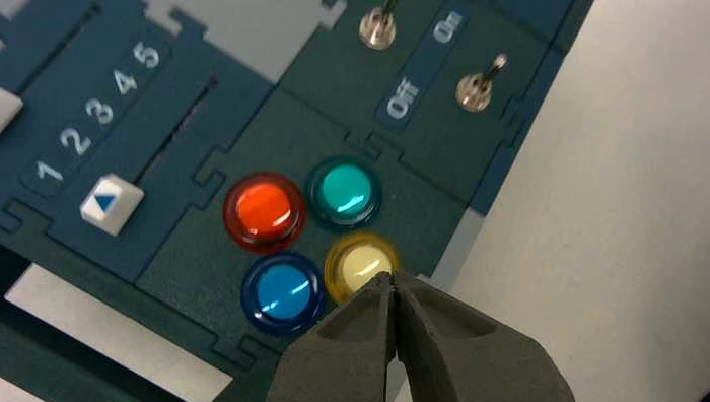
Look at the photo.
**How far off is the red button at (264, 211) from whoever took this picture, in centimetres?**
~17.0 centimetres

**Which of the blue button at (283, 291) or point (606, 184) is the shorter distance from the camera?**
the blue button at (283, 291)

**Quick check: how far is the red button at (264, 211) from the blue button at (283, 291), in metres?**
~0.032 metres

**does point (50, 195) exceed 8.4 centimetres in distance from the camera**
yes

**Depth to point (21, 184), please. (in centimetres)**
~16.3 centimetres

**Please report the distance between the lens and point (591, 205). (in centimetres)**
~30.1 centimetres

